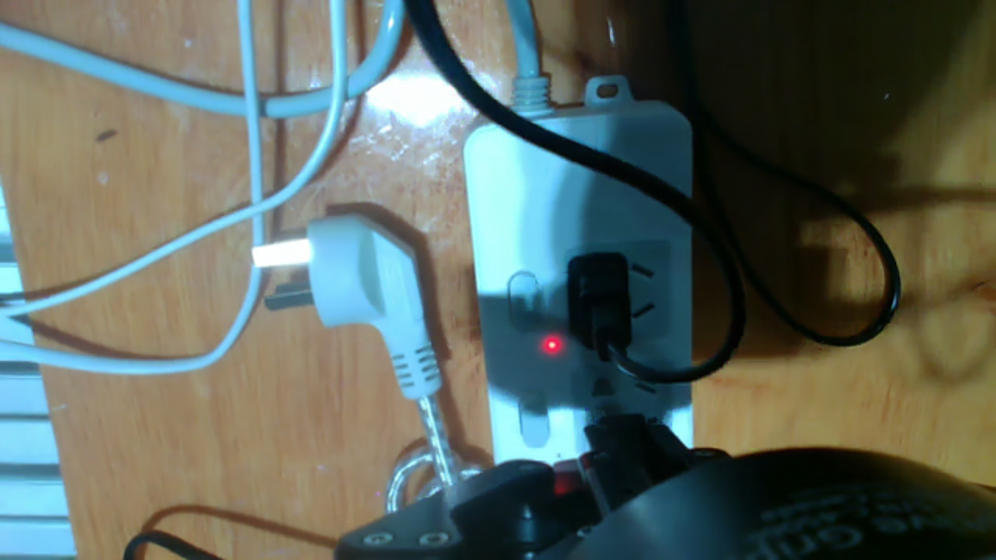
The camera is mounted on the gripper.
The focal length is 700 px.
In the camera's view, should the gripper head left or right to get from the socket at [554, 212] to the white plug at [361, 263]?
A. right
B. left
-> B.
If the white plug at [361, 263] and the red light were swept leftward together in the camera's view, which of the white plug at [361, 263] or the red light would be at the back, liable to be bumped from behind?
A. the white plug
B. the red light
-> B.
